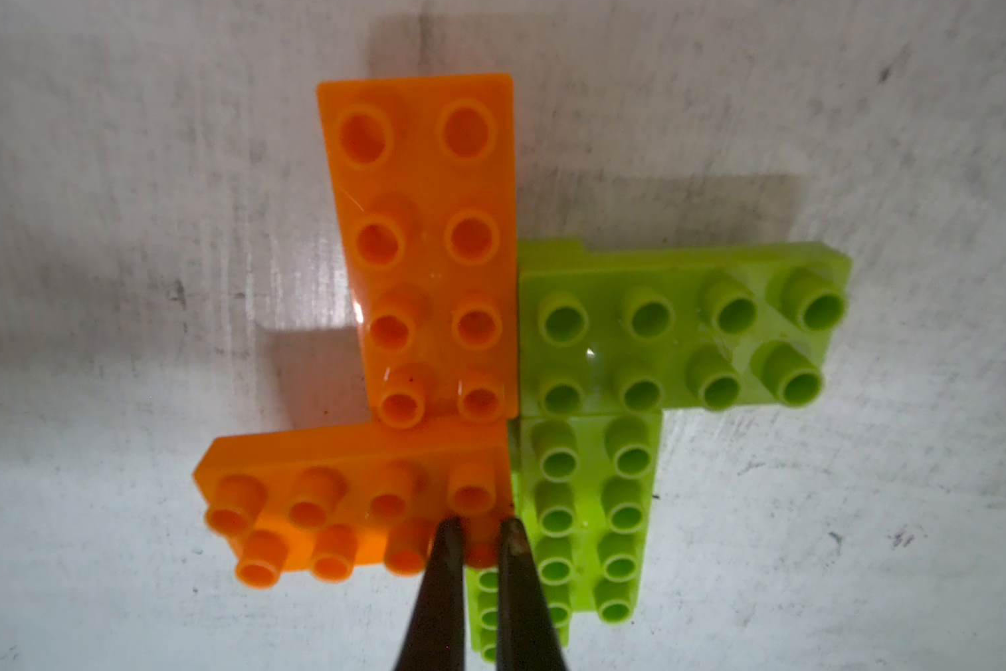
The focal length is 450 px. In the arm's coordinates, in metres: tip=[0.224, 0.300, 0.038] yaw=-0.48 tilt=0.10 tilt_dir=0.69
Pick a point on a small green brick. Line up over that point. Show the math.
Small green brick: at (672, 328)
Where the gripper would land: (476, 540)
Offset right in the image ≈ 0.039 m
Offset up in the image ≈ 0.044 m
Image right, in the arm's axes = (cos(yaw), sin(yaw)) = (cos(-0.48), sin(-0.48)) = (0.887, -0.462)
Image up, in the arm's axes = (-sin(yaw), cos(yaw)) = (0.462, 0.887)
Move = offset right × image right + offset up × image up = 0.039 × (0.887, -0.462) + 0.044 × (0.462, 0.887) = (0.055, 0.021) m
New position = tip + move = (0.224, 0.300) + (0.055, 0.021) = (0.279, 0.321) m
Distance to move = √(0.055² + 0.021²) = 0.059 m
Lined up already (within 0.02 m)? 0.059 ≥ 0.02, so no
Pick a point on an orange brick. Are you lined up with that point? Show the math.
Orange brick: at (420, 139)
Where the gripper would land: (476, 540)
Offset right in the image ≈ -0.010 m
Offset up in the image ≈ 0.077 m
Image right, in the arm's axes = (cos(yaw), sin(yaw)) = (cos(-0.48), sin(-0.48)) = (0.887, -0.462)
Image up, in the arm's axes = (-sin(yaw), cos(yaw)) = (0.462, 0.887)
Move = offset right × image right + offset up × image up = -0.010 × (0.887, -0.462) + 0.077 × (0.462, 0.887) = (0.027, 0.073) m
New position = tip + move = (0.224, 0.300) + (0.027, 0.073) = (0.251, 0.373) m
Distance to move = √(0.027² + 0.073²) = 0.078 m
Lined up (within 0.02 m)? 0.078 ≥ 0.02, so no
